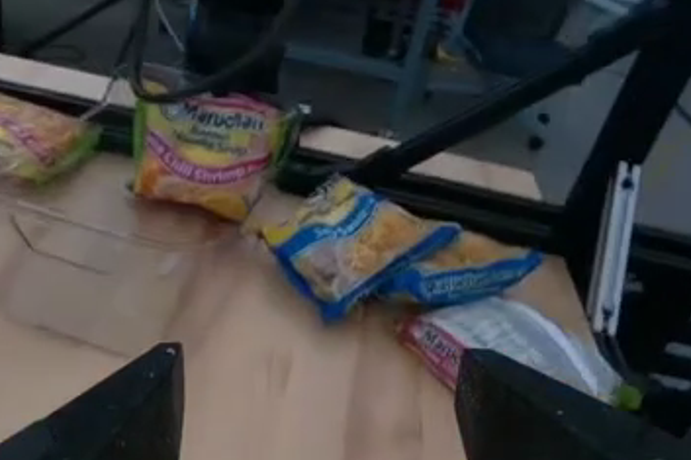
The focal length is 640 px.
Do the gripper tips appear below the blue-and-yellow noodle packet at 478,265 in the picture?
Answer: yes
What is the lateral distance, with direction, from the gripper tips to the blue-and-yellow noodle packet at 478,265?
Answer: right by 15.3 cm
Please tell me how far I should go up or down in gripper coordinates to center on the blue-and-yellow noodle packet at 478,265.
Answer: down by 11.4 cm
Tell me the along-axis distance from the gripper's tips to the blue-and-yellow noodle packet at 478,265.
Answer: 38.0 cm
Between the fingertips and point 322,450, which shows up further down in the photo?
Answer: point 322,450
